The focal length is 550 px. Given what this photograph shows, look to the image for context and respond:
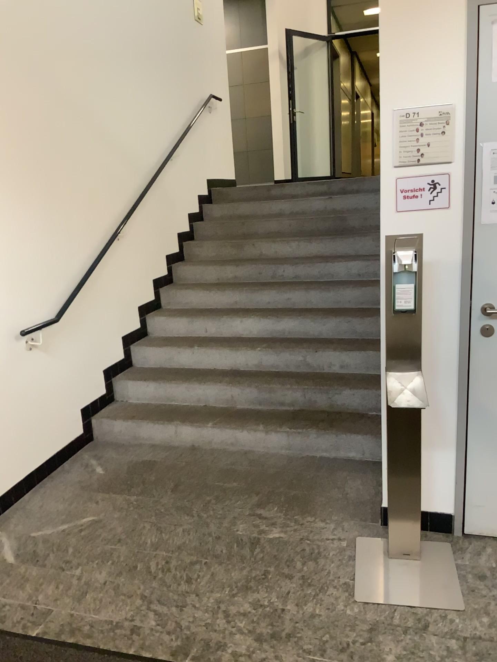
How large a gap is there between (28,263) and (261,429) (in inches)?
65.8

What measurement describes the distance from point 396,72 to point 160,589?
2204 millimetres

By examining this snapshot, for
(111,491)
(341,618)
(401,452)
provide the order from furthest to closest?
1. (111,491)
2. (401,452)
3. (341,618)

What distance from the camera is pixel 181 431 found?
3.52 meters

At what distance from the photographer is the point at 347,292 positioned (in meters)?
4.25

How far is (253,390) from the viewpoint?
3658mm

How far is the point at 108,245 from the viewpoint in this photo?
3832 millimetres

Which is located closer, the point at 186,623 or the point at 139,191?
the point at 186,623

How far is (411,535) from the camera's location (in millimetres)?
2391

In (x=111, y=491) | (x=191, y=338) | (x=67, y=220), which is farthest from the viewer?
(x=191, y=338)

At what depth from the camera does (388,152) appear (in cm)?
211

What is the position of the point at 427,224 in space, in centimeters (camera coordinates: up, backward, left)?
(39, -217, -71)

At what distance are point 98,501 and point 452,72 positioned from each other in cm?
255

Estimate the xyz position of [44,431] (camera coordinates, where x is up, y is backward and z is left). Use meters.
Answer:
(-0.62, -3.16, 1.16)

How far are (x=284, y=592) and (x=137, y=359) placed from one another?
91.0 inches

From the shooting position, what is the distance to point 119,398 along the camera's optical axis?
3797 millimetres

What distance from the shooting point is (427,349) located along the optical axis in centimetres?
218

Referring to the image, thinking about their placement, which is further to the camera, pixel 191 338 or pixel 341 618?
pixel 191 338

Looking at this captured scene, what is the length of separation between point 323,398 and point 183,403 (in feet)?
3.02

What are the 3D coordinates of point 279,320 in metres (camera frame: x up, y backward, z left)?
(0.02, -4.11, -0.24)

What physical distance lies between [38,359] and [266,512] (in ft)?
4.99

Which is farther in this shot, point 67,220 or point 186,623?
point 67,220

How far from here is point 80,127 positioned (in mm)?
3514
